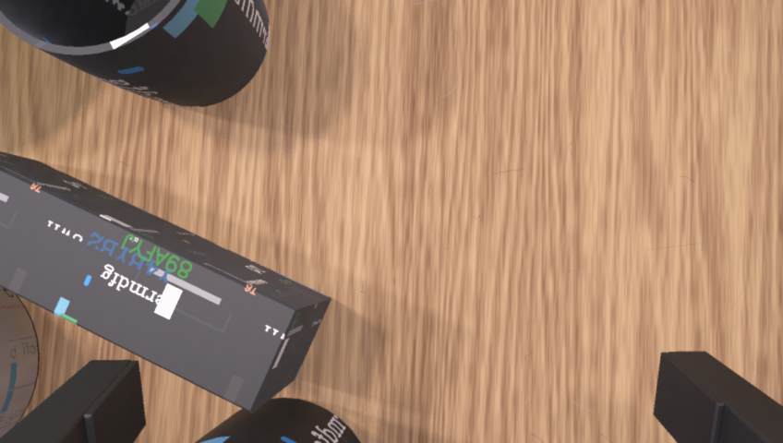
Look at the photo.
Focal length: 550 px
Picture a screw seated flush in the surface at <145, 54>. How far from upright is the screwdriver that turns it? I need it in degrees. 90
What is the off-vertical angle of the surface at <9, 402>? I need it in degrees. 0
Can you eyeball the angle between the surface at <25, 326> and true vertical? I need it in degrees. 0
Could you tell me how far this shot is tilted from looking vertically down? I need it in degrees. 7
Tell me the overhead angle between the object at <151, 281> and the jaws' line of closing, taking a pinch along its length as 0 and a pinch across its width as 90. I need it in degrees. 25
